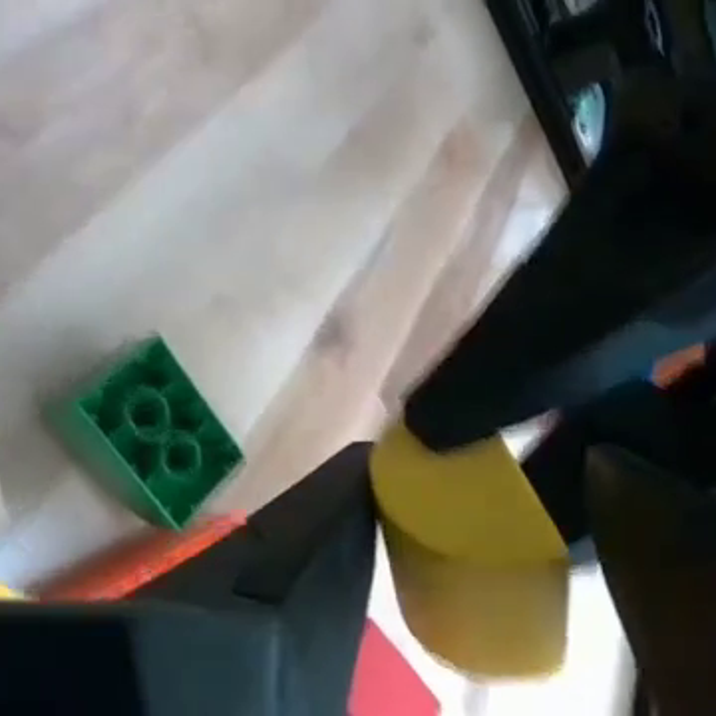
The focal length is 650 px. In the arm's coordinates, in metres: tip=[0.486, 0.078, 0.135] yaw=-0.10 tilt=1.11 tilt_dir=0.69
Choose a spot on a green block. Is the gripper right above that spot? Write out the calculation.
Green block: at (136, 424)
Spot straight below the gripper: (88, 514)
Offset right in the image: about 0.000 m
Offset up in the image: about 0.024 m
Image right, in the arm's axes = (cos(yaw), sin(yaw)) = (cos(-0.10), sin(-0.10)) = (0.995, -0.100)
Image up, in the arm's axes = (-sin(yaw), cos(yaw)) = (0.100, 0.995)
Move = offset right * image right + offset up * image up = 0.000 * (0.995, -0.100) + 0.024 * (0.100, 0.995) = (0.002, 0.024) m
New position = tip + move = (0.486, 0.078) + (0.002, 0.024) = (0.488, 0.102) m
Distance to move = sqrt(0.002^2 + 0.024^2) = 0.024 m
Lined up (within 0.02 m)? 0.024 >= 0.02, so no
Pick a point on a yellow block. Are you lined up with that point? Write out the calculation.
Yellow block: at (476, 549)
Spot straight below the gripper: (88, 514)
Offset right in the image: about -0.023 m (as if seen from straight overhead; perspective puts the point's pixel right of the landing spot)
Offset up in the image: about -0.013 m
Image right, in the arm's axes = (cos(yaw), sin(yaw)) = (cos(-0.10), sin(-0.10)) = (0.995, -0.100)
Image up, in the arm's axes = (-sin(yaw), cos(yaw)) = (0.100, 0.995)
Move = offset right * image right + offset up * image up = -0.023 * (0.995, -0.100) + (-0.013) * (0.100, 0.995) = (-0.024, -0.011) m
New position = tip + move = (0.486, 0.078) + (-0.024, -0.011) = (0.462, 0.067) m
Distance to move = sqrt((-0.024)^2 + (-0.011)^2) = 0.026 m
Lined up (within 0.02 m)? 0.026 >= 0.02, so no
